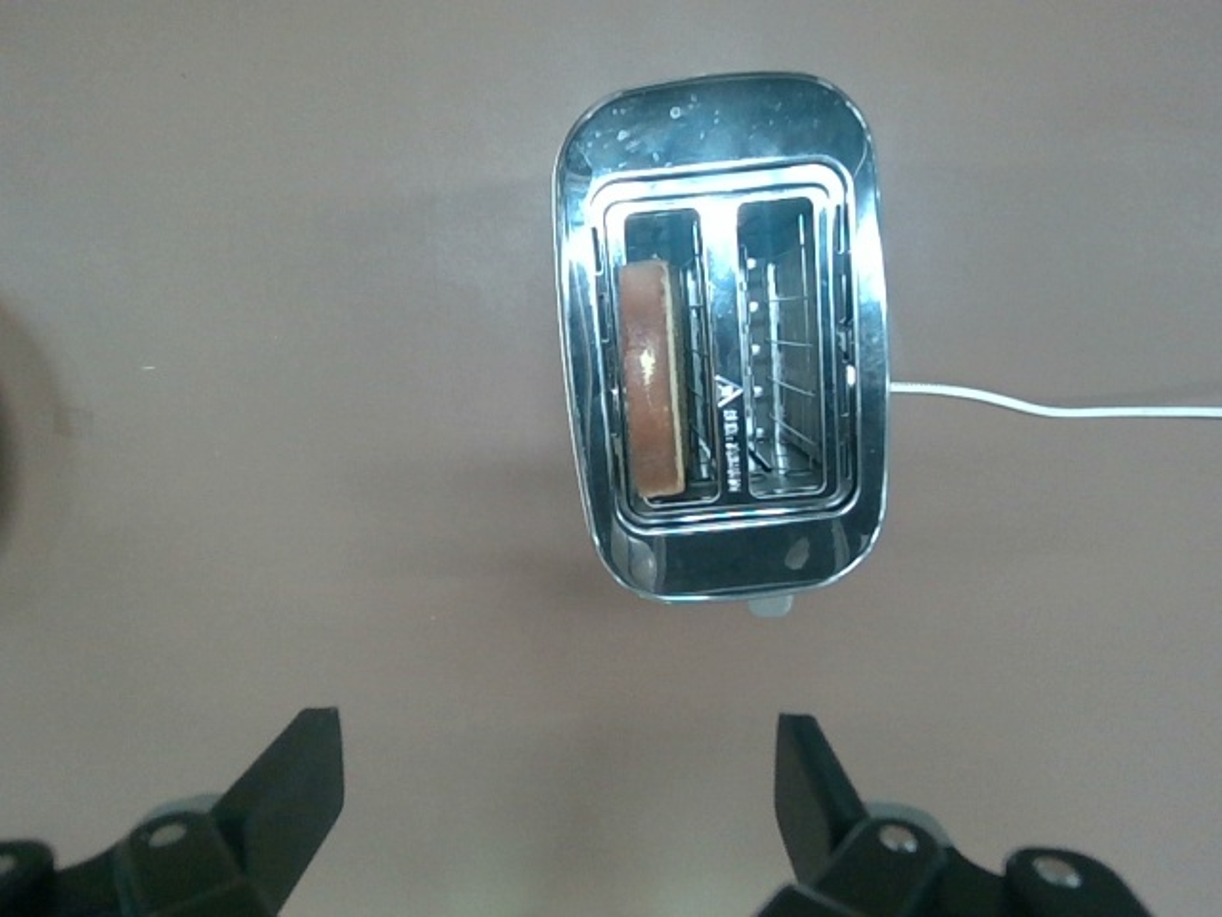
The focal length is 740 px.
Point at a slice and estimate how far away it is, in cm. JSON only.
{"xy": [650, 383], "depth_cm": 30.2}
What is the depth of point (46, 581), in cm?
57.1
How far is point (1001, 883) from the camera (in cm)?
10.1
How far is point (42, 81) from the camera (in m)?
0.504
